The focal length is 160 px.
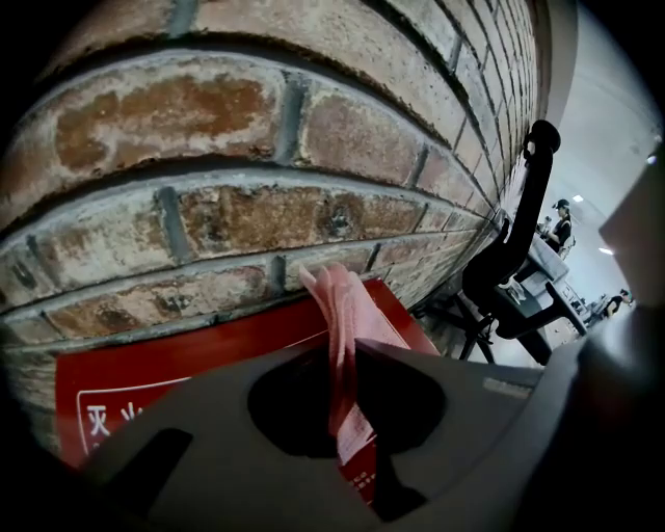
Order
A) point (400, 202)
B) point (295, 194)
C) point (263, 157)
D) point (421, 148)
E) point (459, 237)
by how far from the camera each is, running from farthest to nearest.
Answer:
1. point (459, 237)
2. point (400, 202)
3. point (421, 148)
4. point (295, 194)
5. point (263, 157)

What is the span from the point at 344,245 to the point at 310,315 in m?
0.072

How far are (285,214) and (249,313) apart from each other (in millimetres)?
106

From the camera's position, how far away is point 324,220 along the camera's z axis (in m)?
0.117

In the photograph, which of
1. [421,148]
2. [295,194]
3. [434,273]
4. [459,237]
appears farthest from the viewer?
[434,273]

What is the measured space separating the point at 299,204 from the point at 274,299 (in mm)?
98

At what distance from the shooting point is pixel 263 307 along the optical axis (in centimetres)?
14.5

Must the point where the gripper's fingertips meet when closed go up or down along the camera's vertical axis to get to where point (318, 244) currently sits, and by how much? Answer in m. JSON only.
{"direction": "up", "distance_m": 0.070}

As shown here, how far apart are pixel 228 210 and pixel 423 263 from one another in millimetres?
391

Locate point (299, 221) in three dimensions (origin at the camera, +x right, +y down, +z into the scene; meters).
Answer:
(-0.026, -0.029, 0.106)

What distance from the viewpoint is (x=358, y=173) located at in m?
0.103

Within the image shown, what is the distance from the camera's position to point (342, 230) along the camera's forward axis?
13.4 cm

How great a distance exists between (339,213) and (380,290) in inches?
3.98

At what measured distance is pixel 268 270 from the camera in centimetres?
12.0

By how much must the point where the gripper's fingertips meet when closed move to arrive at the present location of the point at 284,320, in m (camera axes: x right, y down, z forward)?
(-0.049, -0.009, 0.006)

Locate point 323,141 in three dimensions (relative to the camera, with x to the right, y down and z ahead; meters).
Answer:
(-0.007, -0.070, 0.077)

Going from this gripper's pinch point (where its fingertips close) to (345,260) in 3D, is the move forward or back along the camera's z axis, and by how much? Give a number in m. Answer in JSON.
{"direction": "forward", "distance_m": 0.057}

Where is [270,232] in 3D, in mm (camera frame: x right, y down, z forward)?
(-44, -21, 99)

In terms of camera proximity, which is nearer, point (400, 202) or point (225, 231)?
point (225, 231)

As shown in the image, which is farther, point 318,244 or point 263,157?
point 318,244

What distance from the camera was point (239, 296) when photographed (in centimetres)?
12.0

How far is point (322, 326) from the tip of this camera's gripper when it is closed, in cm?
2.3

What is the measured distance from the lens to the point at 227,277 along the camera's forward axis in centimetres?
10.2

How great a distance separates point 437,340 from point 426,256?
764mm

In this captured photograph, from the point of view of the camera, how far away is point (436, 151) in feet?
0.410

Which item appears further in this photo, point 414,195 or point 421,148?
point 414,195

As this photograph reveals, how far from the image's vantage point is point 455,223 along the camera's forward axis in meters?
0.308
